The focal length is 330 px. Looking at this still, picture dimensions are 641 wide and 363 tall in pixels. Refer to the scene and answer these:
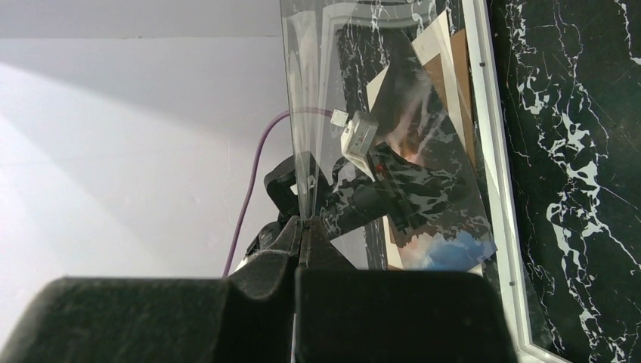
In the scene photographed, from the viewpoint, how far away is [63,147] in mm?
764

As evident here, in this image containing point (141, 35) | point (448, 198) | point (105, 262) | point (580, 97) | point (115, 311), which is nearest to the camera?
point (115, 311)

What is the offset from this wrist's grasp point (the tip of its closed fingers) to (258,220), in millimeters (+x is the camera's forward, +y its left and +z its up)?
(694, 152, -74)

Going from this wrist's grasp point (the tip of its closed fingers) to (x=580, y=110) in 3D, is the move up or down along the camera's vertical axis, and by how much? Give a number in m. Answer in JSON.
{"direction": "up", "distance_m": 0.084}

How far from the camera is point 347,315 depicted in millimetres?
32

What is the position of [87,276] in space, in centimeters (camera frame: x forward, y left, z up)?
(74.9, 54.0, -21.1)

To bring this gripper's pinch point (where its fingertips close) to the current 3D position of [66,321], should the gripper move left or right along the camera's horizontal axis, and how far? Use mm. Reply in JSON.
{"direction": "left", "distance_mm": 16}

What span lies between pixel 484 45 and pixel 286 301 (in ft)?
1.29

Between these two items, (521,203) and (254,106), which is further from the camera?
(254,106)

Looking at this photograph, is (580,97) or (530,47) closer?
(580,97)

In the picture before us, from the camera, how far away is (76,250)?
750 mm

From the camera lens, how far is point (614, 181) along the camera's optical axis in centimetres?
27.1

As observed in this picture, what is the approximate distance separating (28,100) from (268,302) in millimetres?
998

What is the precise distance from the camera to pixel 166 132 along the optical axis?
32.16 inches

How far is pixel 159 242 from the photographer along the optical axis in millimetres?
789

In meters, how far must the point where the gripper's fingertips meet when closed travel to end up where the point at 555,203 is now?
0.30

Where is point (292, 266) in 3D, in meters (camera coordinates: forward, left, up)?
(0.091, 0.008, -0.023)

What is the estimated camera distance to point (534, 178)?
345 mm

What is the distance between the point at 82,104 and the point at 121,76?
0.11 m

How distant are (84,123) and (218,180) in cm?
34.2

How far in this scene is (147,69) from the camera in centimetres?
82.0

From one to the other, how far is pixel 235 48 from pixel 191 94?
173 mm

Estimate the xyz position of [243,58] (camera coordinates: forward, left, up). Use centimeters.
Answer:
(87.7, 21.0, 33.9)

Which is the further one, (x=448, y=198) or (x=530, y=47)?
(x=448, y=198)

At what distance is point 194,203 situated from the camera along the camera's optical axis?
0.81 metres

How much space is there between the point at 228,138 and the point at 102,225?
362 mm

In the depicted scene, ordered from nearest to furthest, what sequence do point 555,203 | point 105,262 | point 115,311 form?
point 115,311
point 555,203
point 105,262
